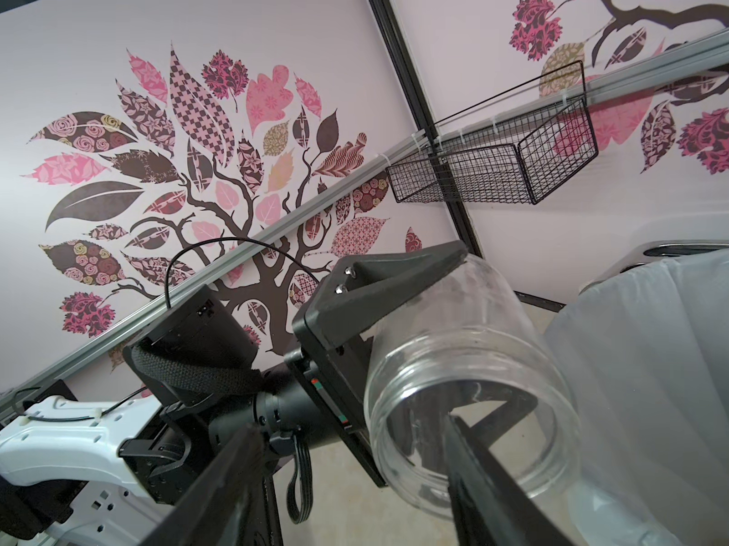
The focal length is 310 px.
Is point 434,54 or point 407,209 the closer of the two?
point 434,54

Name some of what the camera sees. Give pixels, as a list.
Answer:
- jar [470, 377]

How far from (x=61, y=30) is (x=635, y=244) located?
1.028m

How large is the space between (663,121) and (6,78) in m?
0.999

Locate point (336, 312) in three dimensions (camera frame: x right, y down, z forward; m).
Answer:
(-0.013, 0.017, 0.144)

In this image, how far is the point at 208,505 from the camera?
0.202 feet

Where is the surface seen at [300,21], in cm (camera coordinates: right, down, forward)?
(-13.6, -49.6, 62.5)

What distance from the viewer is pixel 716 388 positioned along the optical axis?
0.301m

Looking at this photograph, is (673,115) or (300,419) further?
(673,115)

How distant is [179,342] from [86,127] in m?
0.575

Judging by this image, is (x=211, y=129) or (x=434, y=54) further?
(x=434, y=54)

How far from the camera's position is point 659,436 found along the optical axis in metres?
0.299

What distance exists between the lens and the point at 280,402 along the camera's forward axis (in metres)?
0.191

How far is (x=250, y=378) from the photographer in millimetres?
203

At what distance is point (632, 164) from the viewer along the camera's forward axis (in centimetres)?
48.7

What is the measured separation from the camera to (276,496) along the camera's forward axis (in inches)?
25.27

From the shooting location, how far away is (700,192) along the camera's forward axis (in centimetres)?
44.4

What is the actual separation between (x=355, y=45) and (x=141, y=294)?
26.56 inches
